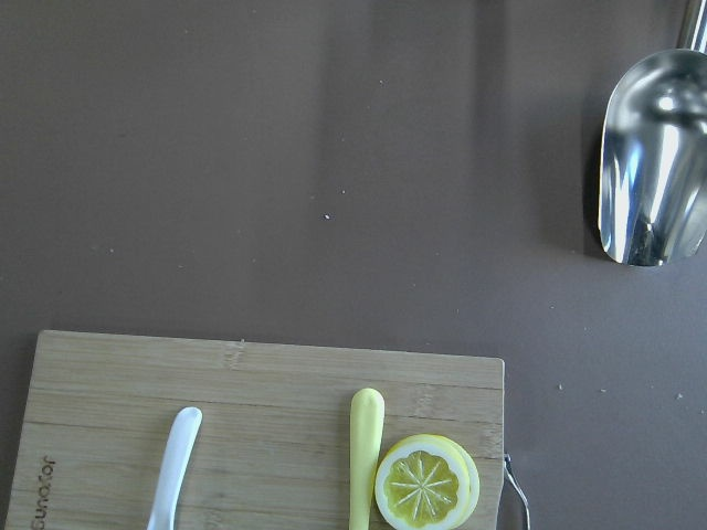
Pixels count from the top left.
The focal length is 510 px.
[request] If I'm looking through this camera, how far away is pixel (32,436)? [inches] Reply in plain English.
[reply] From the viewpoint of this photo, pixel (32,436) is 13.7 inches away.
[request] How far from the camera would you say pixel (283,151) is? [inches] Reply in plain English.
[reply] Pixel (283,151) has a depth from the camera of 15.7 inches.
[request] Camera distance of pixel (35,308)? [inches] Reply in plain English.
[reply] The depth of pixel (35,308) is 15.1 inches.
[request] Work out how far pixel (71,491) is from the camera's viewpoint. [inches] Reply in plain English.
[reply] From the viewpoint of this photo, pixel (71,491) is 13.4 inches away.
[request] Estimate the distance between the camera and pixel (478,263). [inches] Reply in plain English.
[reply] From the lens, pixel (478,263) is about 14.7 inches away.
[request] Estimate the distance between the camera and pixel (54,372). [inches] Reply in plain English.
[reply] Pixel (54,372) lies at roughly 14.0 inches from the camera.
[request] Find the depth of pixel (66,311). [inches] Reply in plain English.
[reply] The range from the camera to pixel (66,311) is 15.0 inches.
